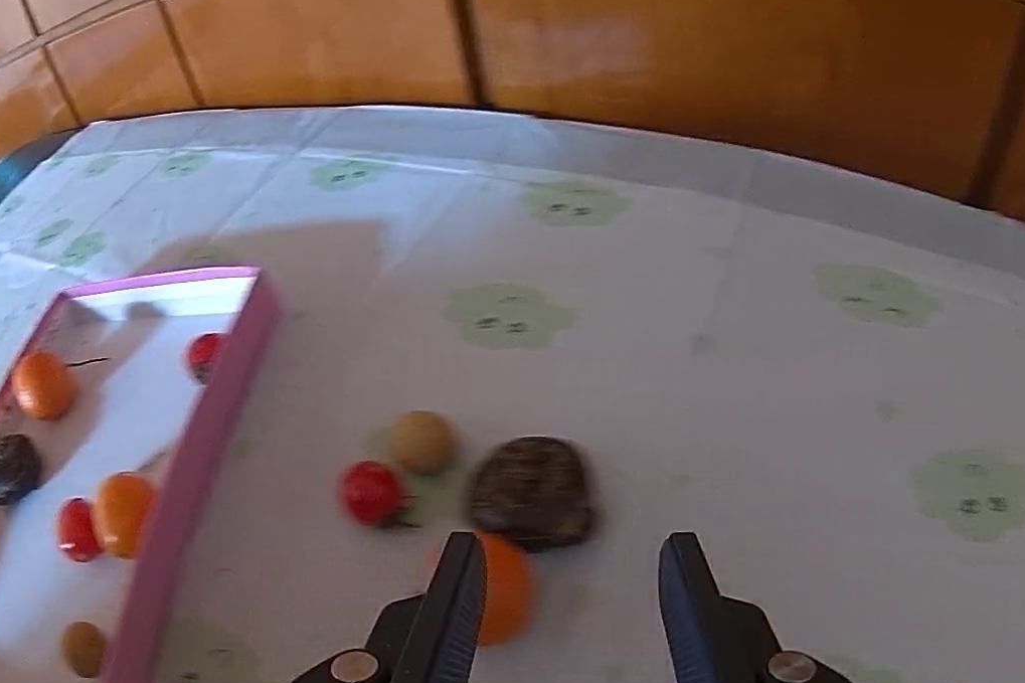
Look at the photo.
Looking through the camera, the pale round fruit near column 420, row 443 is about 24 cm away.
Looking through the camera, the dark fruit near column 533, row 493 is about 22 cm away.
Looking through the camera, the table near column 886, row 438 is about 25 cm away.
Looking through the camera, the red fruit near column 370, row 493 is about 23 cm away.
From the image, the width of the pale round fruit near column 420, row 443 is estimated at 3 cm.
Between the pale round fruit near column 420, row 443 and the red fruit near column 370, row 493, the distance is 3 cm.
